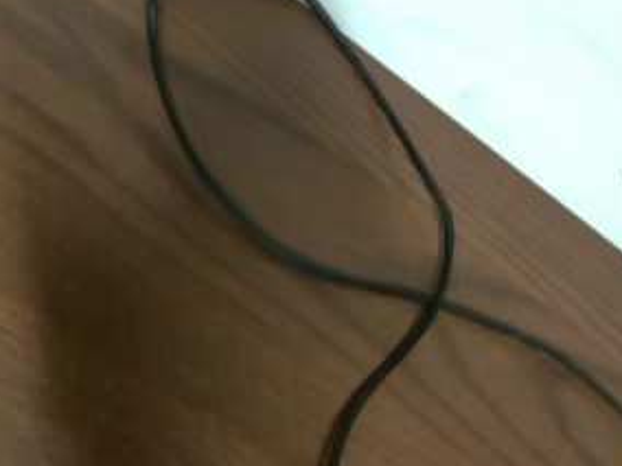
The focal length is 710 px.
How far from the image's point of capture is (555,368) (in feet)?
1.221

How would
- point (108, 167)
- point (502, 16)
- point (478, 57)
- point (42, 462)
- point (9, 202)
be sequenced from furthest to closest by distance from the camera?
point (478, 57) → point (502, 16) → point (108, 167) → point (9, 202) → point (42, 462)

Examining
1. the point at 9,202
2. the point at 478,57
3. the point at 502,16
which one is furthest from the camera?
the point at 478,57

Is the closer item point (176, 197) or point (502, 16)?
point (176, 197)

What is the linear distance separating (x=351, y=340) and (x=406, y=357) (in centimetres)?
3.0

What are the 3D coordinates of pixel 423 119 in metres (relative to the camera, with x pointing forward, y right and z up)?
(0.390, 0.061, 0.061)

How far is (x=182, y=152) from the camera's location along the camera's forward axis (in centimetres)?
32.1

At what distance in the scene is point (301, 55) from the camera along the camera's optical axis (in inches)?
14.50

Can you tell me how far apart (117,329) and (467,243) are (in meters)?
0.187

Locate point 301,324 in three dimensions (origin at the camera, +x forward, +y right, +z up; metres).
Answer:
(0.317, -0.005, -0.041)

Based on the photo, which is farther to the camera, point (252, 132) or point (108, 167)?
point (252, 132)

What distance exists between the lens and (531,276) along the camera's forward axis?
0.385 m

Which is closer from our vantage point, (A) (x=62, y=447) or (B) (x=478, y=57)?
(A) (x=62, y=447)

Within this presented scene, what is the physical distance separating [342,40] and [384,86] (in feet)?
0.107

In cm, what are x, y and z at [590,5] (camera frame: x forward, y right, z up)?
(31.4, 12.1, 9.9)

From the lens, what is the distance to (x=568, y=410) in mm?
366

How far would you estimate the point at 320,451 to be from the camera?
0.989ft

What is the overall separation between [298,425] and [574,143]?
0.680ft

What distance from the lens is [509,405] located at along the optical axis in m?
0.351

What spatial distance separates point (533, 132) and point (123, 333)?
0.778 feet

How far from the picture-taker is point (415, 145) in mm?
381

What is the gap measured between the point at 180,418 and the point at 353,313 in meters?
0.095

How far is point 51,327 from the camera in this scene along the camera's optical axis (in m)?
0.272
